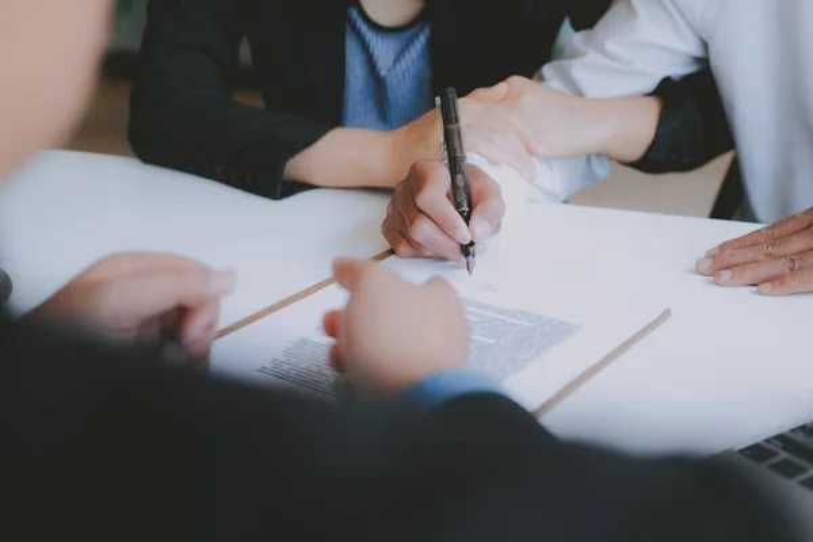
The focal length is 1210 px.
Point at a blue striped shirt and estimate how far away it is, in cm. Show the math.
Pixel: (385, 73)
Edge pixels: (385, 29), (386, 130)
Apparent size = √((386 − 385)² + (130 − 29)²) = 101 px
True size ≈ 10.4 cm
Depth = focal length × true size / apparent size = 1210 × 10.4 / 101 = 124.6 cm
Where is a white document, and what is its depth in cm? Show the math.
Pixel: (496, 320)
Edge pixels: (216, 344), (663, 308)
Apparent size = √((663 − 216)² + (344 − 308)²) = 448 px
True size ≈ 28.0 cm
Depth = focal length × true size / apparent size = 1210 × 28.0 / 448 = 75.6 cm
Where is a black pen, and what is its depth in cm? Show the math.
Pixel: (457, 164)
Edge pixels: (446, 88), (472, 274)
Apparent size = √((472 − 446)² + (274 − 88)²) = 188 px
True size ≈ 13.5 cm
Depth = focal length × true size / apparent size = 1210 × 13.5 / 188 = 86.9 cm
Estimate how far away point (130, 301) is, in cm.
64.0
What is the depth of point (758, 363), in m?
0.731
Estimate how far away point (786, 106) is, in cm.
108.1
